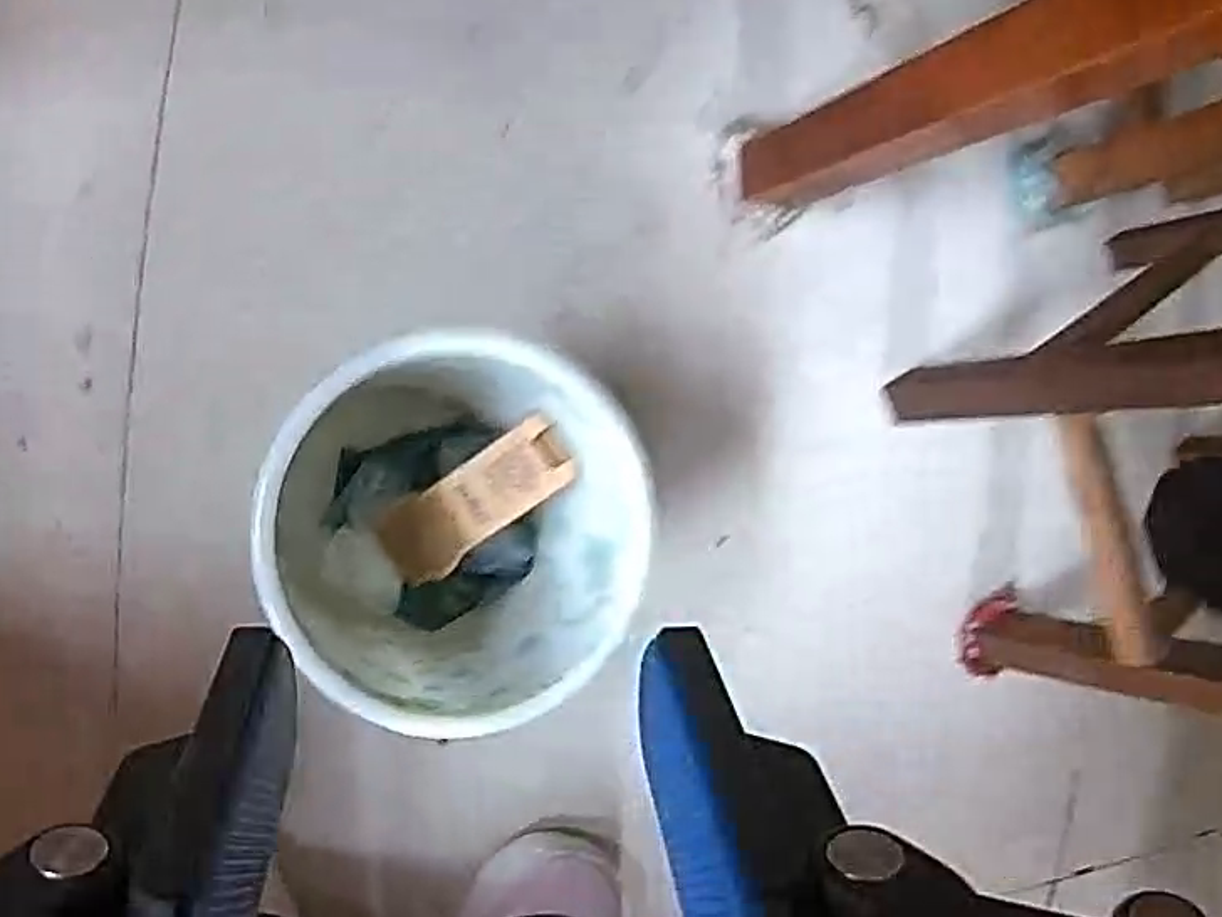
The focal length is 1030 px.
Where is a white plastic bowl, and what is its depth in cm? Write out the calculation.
Pixel: (519, 655)
Edges: (451, 330), (451, 738)
Size in pixels = 738 - 330 = 408 px
True size ~ 17.3 cm
Depth = focal length * true size / size in pixels = 1030 * 17.3 / 408 = 43.7 cm
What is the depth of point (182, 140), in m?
0.554
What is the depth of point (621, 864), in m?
0.618
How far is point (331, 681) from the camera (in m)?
0.394
